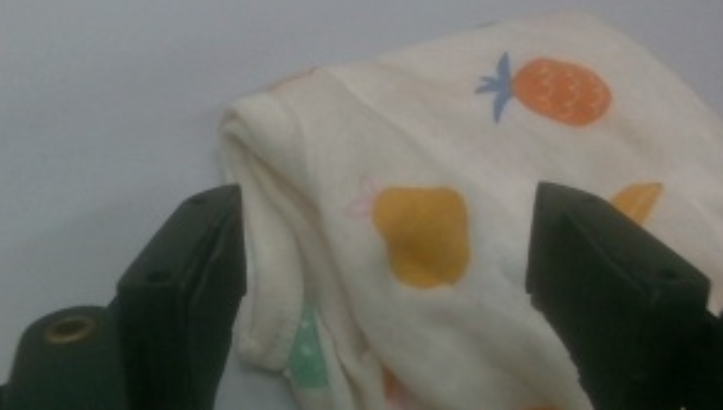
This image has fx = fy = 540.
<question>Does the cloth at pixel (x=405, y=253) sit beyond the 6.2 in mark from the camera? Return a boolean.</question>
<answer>false</answer>
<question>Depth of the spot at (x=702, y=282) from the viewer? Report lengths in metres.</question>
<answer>Maybe 0.07 m.</answer>
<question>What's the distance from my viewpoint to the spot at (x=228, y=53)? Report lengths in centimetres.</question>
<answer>Estimated at 17 cm.</answer>
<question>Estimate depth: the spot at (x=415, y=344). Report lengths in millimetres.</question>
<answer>About 114 mm.</answer>
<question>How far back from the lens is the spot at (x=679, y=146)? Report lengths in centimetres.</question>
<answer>The spot at (x=679, y=146) sits about 16 cm away.</answer>
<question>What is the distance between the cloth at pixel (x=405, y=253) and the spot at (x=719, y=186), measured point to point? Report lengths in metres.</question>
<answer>Close to 0.10 m.</answer>
